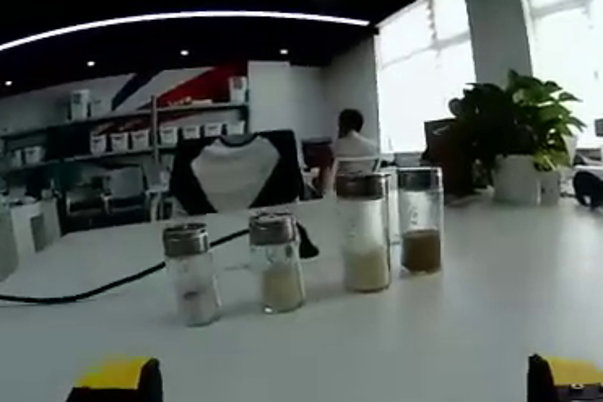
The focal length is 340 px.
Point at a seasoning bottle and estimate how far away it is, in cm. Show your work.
Pixel: (273, 230)
Opposite edges: (254, 265), (299, 259)
Size in pixels = √((299 − 254)² + (265 − 259)²) = 45 px
Real size ≈ 4.2 cm
Depth = focal length × real size / size in pixels = 340 × 4.2 / 45 = 31.7 cm
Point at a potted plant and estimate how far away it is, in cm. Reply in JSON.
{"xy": [516, 127], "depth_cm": 80.3}
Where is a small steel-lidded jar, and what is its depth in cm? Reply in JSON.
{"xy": [186, 241], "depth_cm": 26.9}
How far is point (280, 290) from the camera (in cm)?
30.8
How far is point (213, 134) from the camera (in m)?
4.568
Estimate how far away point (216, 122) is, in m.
4.615
